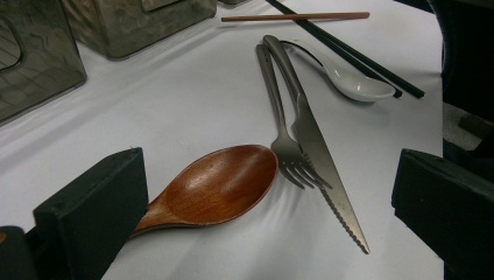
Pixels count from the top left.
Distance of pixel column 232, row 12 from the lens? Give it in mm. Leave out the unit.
317
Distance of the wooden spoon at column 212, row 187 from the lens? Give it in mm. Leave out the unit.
140
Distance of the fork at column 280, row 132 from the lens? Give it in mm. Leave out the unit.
189
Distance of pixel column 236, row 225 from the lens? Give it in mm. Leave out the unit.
139
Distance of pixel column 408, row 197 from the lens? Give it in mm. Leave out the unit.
78
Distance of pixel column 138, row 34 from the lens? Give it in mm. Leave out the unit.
217
